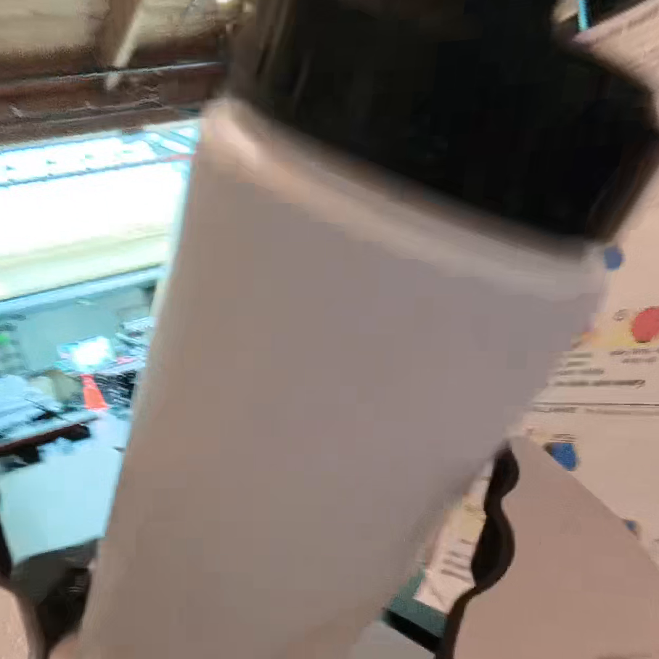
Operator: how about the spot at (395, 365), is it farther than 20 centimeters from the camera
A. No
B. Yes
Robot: A.
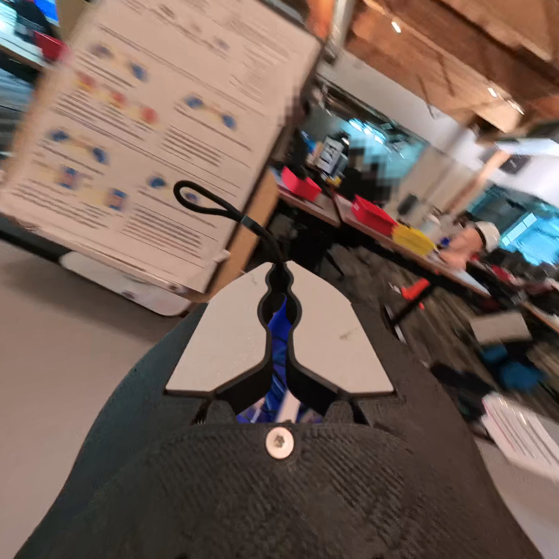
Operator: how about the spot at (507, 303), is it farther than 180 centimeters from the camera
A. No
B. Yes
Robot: B.
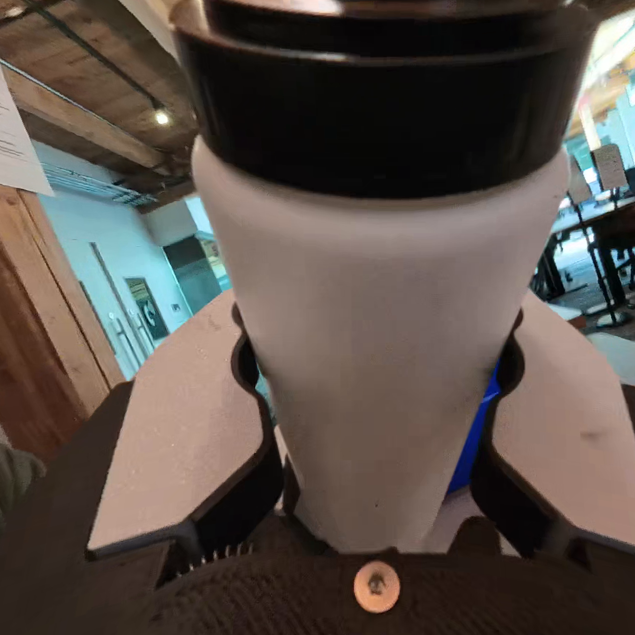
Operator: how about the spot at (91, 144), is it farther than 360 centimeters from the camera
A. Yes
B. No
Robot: A.
